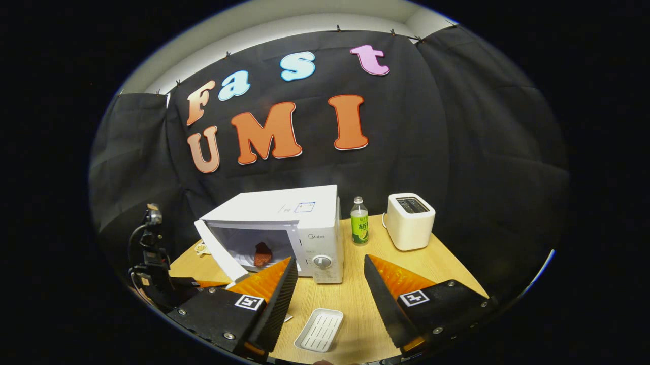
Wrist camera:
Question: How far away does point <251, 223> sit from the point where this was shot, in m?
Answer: 0.345 metres

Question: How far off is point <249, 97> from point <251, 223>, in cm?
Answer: 73.5 centimetres

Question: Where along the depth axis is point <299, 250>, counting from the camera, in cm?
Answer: 33.1 centimetres

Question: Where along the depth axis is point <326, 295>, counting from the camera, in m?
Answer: 0.343 metres

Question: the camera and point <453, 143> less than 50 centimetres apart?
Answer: No

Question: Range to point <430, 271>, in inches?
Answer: 13.4 inches

